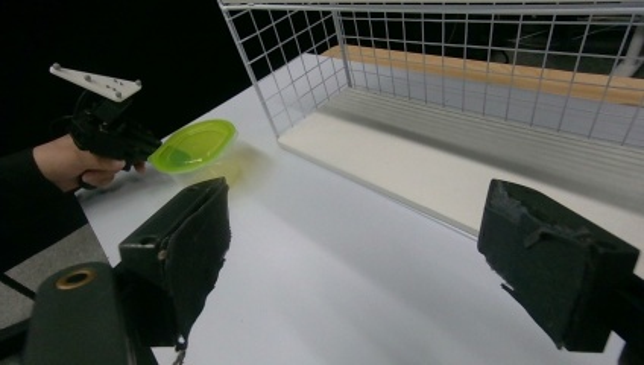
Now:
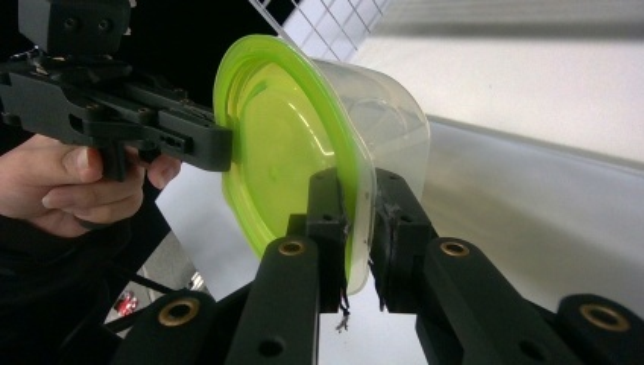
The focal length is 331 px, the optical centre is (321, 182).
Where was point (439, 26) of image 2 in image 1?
[365, 119]
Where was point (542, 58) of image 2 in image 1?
[420, 155]
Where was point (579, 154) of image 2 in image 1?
[426, 213]
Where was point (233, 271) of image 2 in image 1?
hidden
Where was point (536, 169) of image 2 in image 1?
[402, 219]
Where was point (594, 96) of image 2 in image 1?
[440, 183]
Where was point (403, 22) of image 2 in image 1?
[343, 109]
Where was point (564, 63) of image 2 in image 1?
[430, 161]
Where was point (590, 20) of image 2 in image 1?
[448, 142]
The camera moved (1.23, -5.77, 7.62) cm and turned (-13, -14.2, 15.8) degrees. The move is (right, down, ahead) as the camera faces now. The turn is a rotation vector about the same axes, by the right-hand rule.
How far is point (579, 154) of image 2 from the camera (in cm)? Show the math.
Match in image 1: (426, 213)
Lens distortion: small
Without the rotation = (426, 213) rotated by (13, 14.2, -15.8) degrees = (522, 91)
Disparity in y = 91 - 154 = -63 px
Pixels from centre = 91 - 182 = -91 px
Depth = (focal length * move down - pixels from centre * move ahead) / disparity = (331 * (-5.77) - (-91) * 7.62) / (-63) = (-1909.87 - (-693.42)) / (-63) = -1216.45 / (-63) = 19.3 cm
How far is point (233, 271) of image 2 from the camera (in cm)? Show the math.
Match in image 1: hidden, so can't triangulate
Estimated depth: about 33.6 cm
